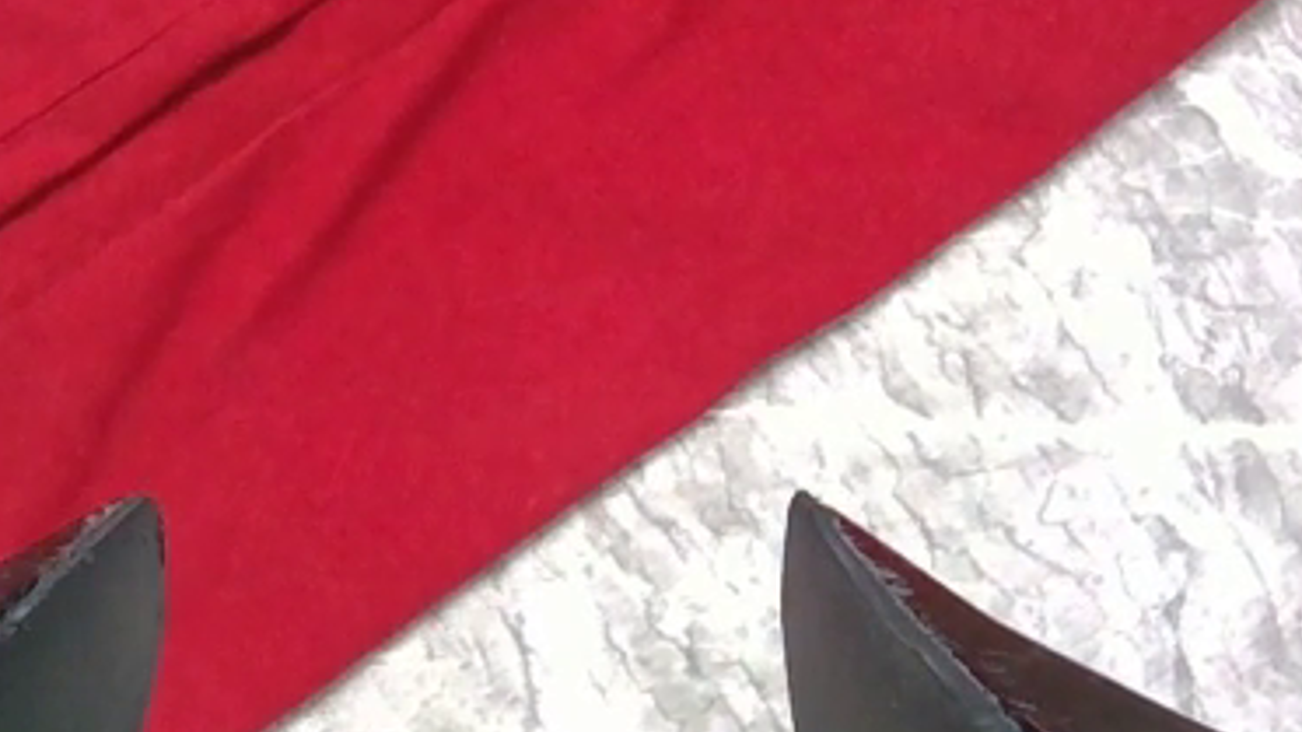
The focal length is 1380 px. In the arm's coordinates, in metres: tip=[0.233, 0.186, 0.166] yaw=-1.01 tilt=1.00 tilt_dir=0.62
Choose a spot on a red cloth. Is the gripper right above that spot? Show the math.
Red cloth: at (390, 1)
Going straight down, the gripper lands at: (564, 536)
Offset right in the image ≈ -0.040 m
Offset up in the image ≈ 0.123 m
Image right, in the arm's axes = (cos(yaw), sin(yaw)) = (cos(-1.01), sin(-1.01)) = (0.532, -0.847)
Image up, in the arm's axes = (-sin(yaw), cos(yaw)) = (0.847, 0.532)
Move = offset right × image right + offset up × image up = -0.040 × (0.532, -0.847) + 0.123 × (0.847, 0.532) = (0.083, 0.099) m
New position = tip + move = (0.233, 0.186) + (0.083, 0.099) = (0.316, 0.285) m
Length of the move = √(0.083² + 0.099²) = 0.129 m
Lined up (within 0.02 m)? 0.129 ≥ 0.02, so no
